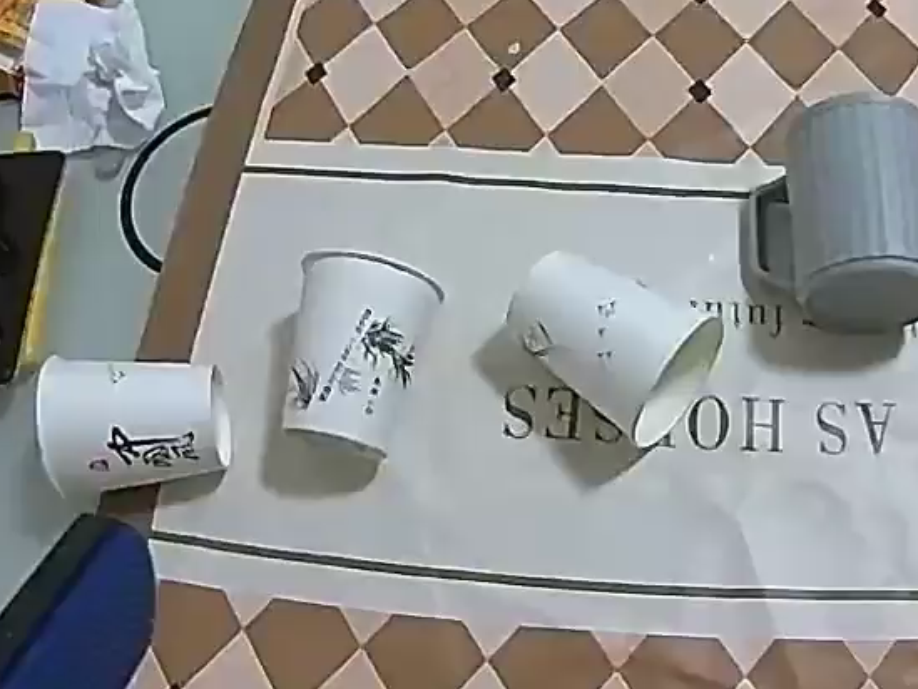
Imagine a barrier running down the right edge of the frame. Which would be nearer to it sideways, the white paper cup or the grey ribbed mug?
the grey ribbed mug
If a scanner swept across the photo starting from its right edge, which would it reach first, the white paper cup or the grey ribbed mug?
the grey ribbed mug
